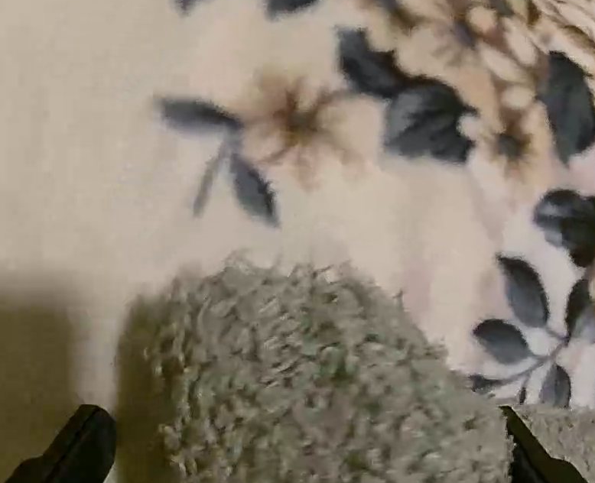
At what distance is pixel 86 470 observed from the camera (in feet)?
0.261

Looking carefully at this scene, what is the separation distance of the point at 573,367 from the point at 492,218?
6.4 centimetres

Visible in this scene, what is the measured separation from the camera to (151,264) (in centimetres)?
10.0

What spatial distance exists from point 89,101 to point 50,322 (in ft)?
0.172

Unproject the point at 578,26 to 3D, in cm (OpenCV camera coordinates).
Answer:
(13.1, -10.3, 17.4)

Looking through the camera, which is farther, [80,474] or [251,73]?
[251,73]

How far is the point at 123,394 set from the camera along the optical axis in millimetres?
94

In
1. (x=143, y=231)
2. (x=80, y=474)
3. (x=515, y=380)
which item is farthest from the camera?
(x=515, y=380)

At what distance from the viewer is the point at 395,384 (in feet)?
0.278

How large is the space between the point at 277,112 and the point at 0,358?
89 mm

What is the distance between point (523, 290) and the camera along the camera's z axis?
136 mm

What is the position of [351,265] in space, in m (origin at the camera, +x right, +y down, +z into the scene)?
(0.013, 0.006, 0.117)

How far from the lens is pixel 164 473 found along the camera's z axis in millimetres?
91

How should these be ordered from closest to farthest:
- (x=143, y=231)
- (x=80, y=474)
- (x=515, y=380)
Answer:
(x=80, y=474)
(x=143, y=231)
(x=515, y=380)

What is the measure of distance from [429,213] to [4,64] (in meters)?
0.120

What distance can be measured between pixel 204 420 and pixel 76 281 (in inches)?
1.63

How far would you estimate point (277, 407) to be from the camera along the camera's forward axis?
0.270 ft

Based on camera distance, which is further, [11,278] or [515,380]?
[515,380]

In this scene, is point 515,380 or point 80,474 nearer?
point 80,474

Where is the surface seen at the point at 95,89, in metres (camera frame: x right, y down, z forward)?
(-0.048, -0.037, 0.101)

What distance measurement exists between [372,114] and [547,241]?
0.074 metres

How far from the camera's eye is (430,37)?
0.138 metres

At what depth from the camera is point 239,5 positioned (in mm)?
117
